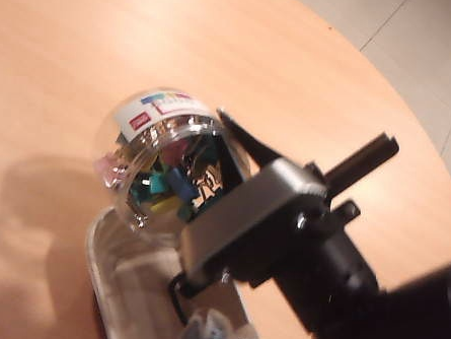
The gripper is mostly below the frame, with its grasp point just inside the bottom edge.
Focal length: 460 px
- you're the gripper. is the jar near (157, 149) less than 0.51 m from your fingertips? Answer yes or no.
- yes
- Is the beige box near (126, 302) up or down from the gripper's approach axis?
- down
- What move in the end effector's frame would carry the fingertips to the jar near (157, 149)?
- 0.051 m left, 0.065 m down, 0.196 m forward
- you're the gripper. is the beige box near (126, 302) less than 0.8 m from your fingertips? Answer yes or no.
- yes
